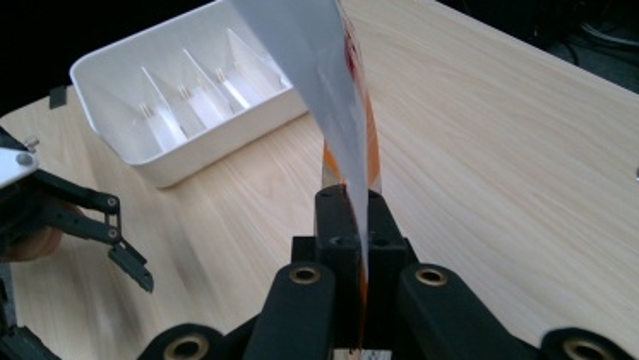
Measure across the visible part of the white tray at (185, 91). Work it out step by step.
Physical size ≈ 16.1 cm
Edges: (150, 29), (220, 157)
Size in pixels = √((220 − 150)² + (157 − 29)²) = 146 px
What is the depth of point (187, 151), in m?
0.35
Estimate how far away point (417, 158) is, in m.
0.36
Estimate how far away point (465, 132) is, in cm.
37.2
